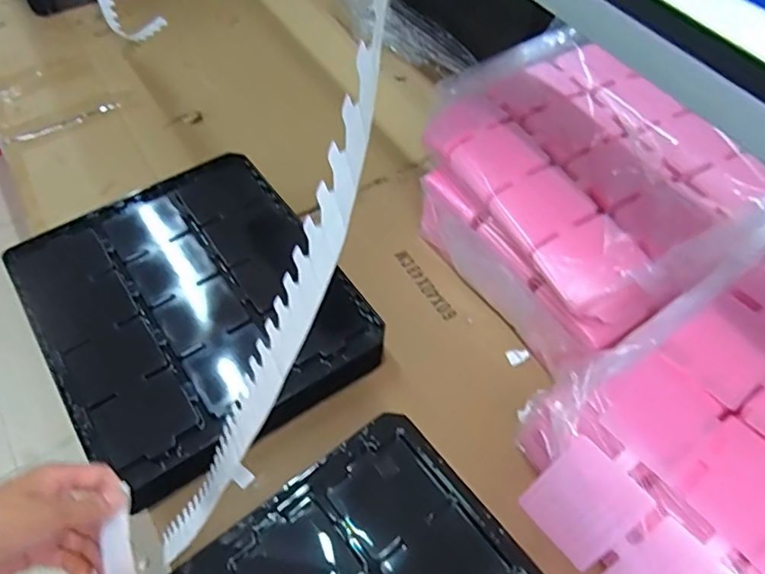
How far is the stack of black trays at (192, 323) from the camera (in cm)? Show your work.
Edges: (77, 436), (343, 270)
Actual size ≈ 39.3 cm
Size in pixels = sqrt((343 - 77)^2 + (436 - 270)^2) = 314 px
Focal length ≈ 600 px
Distance = focal length * actual size / size in pixels = 600 * 39.3 / 314 = 75.1 cm
